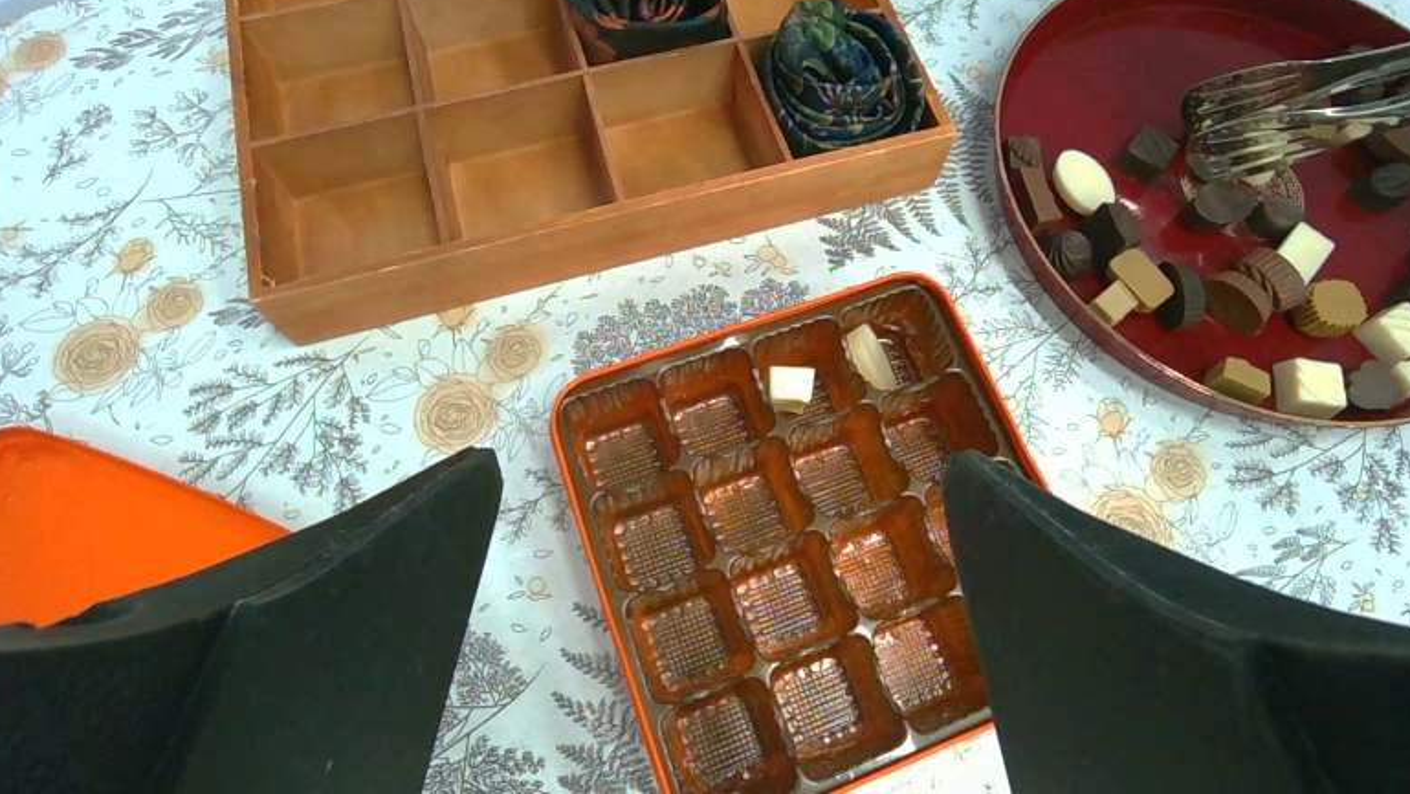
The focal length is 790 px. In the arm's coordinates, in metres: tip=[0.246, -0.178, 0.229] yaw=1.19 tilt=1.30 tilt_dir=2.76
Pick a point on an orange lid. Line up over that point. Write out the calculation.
Orange lid: pixel (79, 529)
Where the gripper would land: (711, 610)
Gap right in the picture ≈ -0.283 m
Gap up in the picture ≈ 0.031 m
Picture right, in the arm's axes = (cos(yaw), sin(yaw)) = (cos(1.19), sin(1.19)) = (0.372, 0.928)
Picture up, in the arm's axes = (-sin(yaw), cos(yaw)) = (-0.928, 0.372)
Move = gap right × picture right + gap up × picture up = -0.283 × (0.372, 0.928) + 0.031 × (-0.928, 0.372) = (-0.134, -0.251) m
Target = tip + move = (0.246, -0.178) + (-0.134, -0.251) = (0.112, -0.429) m
Distance to move = √((-0.134)² + (-0.251)²) = 0.285 m
Lined up before the move (within 0.02 m)? 0.285 ≥ 0.02, so no
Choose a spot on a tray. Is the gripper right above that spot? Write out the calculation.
Tray: pixel (473, 169)
Where the gripper would land: (711, 610)
Gap right in the picture ≈ -0.134 m
Gap up in the picture ≈ 0.229 m
Picture right, in the arm's axes = (cos(yaw), sin(yaw)) = (cos(1.19), sin(1.19)) = (0.372, 0.928)
Picture up, in the arm's axes = (-sin(yaw), cos(yaw)) = (-0.928, 0.372)
Move = gap right × picture right + gap up × picture up = -0.134 × (0.372, 0.928) + 0.229 × (-0.928, 0.372) = (-0.262, -0.039) m
Target = tip + move = (0.246, -0.178) + (-0.262, -0.039) = (-0.016, -0.217) m
Distance to move = √((-0.262)² + (-0.039)²) = 0.265 m
Lined up (within 0.02 m)? 0.265 ≥ 0.02, so no
